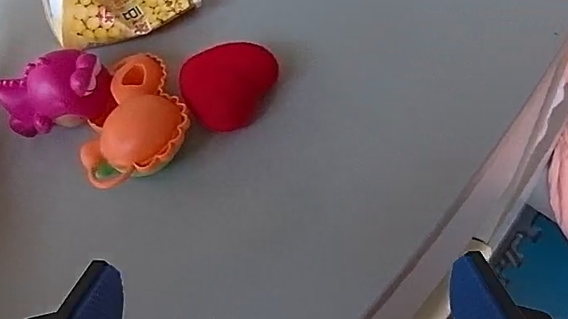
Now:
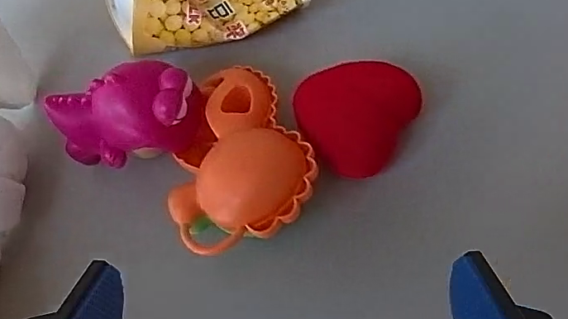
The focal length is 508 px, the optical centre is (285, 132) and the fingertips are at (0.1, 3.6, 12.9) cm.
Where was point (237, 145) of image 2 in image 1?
[131, 107]
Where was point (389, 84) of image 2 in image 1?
[253, 59]
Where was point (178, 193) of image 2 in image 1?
[87, 147]
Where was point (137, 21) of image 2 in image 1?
[65, 23]
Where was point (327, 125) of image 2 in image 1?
[202, 92]
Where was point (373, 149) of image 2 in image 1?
[236, 108]
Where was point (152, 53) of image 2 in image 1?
[77, 47]
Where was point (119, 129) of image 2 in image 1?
[47, 101]
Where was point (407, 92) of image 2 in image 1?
[266, 65]
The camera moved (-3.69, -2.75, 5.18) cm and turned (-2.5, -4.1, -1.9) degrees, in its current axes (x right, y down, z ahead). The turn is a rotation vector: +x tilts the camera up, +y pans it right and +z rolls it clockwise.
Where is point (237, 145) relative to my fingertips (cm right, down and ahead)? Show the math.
In image 1: (131, 107)
Lens distortion: too large to triangulate
Estimated depth ≈ 17.2 cm
Right of the camera = (x - centre x) · depth / focal length = (237 - 285) · 17.2 / 508 = -1.6 cm
Down from the camera = (y - centre y) · depth / focal length = (145 - 132) · 17.2 / 508 = 0.4 cm
Offset = (right, down, depth) - fingertips = (-1.6, 0.4, 17.2) - (0.1, 3.6, 12.9) = (-1.7, -3.2, 4.3) cm
Between the fingers? no
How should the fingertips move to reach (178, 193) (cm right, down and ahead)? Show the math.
In image 1: (87, 147)
Lens distortion: small
Corrected for the turn = (87, 147) rotated by (2.5, 4.1, 1.9) degrees = (128, 119)
Parallax in y = 119 - 193 = -74 px
Pixels from centre = 119 - 132 = -13 px
Depth = (focal length · move down - pixels from centre · move ahead) / parallax = (508 · (-2.75) - (-13) · 5.18) / (-74) = (-1397 - (-67.34)) / (-74) = -1329.66 / (-74) = 18.0 cm
Right of the camera = (x - centre x) · depth / focal length = (178 - 285) · 18.0 / 508 = -3.8 cm
Down from the camera = (y - centre y) · depth / focal length = (193 - 132) · 18.0 / 508 = 2.2 cm
Offset = (right, down, depth) - fingertips = (-3.8, 2.2, 18.0) - (0.1, 3.6, 12.9) = (-3.9, -1.4, 5.1) cm
Between the fingers? no
